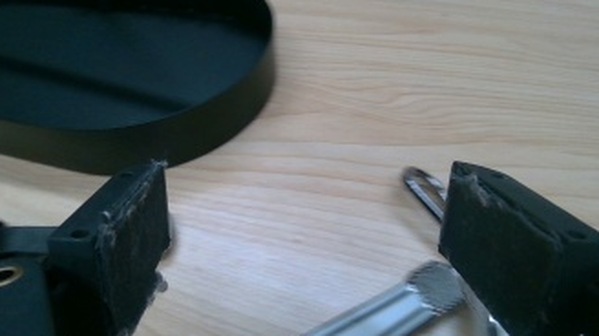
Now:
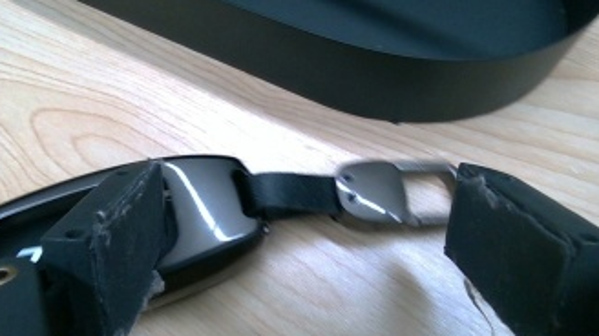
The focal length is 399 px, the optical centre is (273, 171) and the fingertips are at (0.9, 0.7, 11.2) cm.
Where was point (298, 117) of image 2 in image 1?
[62, 186]
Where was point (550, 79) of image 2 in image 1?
[259, 119]
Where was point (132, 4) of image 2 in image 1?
out of view
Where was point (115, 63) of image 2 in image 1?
out of view
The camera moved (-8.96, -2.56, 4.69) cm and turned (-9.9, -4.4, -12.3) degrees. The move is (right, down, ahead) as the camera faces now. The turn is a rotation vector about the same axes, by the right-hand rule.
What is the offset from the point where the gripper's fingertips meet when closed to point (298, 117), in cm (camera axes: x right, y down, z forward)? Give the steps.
Same point in image 1: (62, 186)
Lens distortion: small
With the camera's turn undone = (62, 186) rotated by (9.9, 4.4, 12.3) degrees = (105, 76)
Parallax in x = 105 - 298 = -193 px
Pixels from centre = 105 - 273 = -168 px
Depth = (focal length × move right - pixels from centre × move ahead) / parallax = (399 × (-8.96) - (-168) × 4.69) / (-193) = (-3575.04 - (-787.92)) / (-193) = -2787.12 / (-193) = 14.4 cm
Right of the camera = (x - centre x) × depth / focal length = (298 - 273) × 14.4 / 399 = 0.9 cm
Down from the camera = (y - centre y) × depth / focal length = (117 - 171) × 14.4 / 399 = -1.9 cm
Offset = (right, down, depth) - fingertips = (0.9, -1.9, 14.4) - (0.9, 0.7, 11.2) = (0.0, -2.6, 3.2) cm
Is that point where the fingertips would close? no
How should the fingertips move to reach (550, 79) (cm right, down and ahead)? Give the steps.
Same point in image 1: (259, 119)
Lens distortion: small
With the camera's turn undone = (259, 119) rotated by (9.9, 4.4, 12.3) degrees = (309, 48)
Parallax in x = 309 - 550 = -241 px
Pixels from centre = 309 - 273 = 36 px
Depth = (focal length × move right - pixels from centre × move ahead) / parallax = (399 × (-8.96) - 36 × 4.69) / (-241) = (-3575.04 - 168.84) / (-241) = -3743.88 / (-241) = 15.5 cm
Right of the camera ≈ 10.9 cm
Down from the camera ≈ -3.6 cm
Offset = (right, down, depth) - fingertips = (10.9, -3.6, 15.5) - (0.9, 0.7, 11.2) = (10.0, -4.3, 4.3) cm
Is that point where the fingertips would close? no
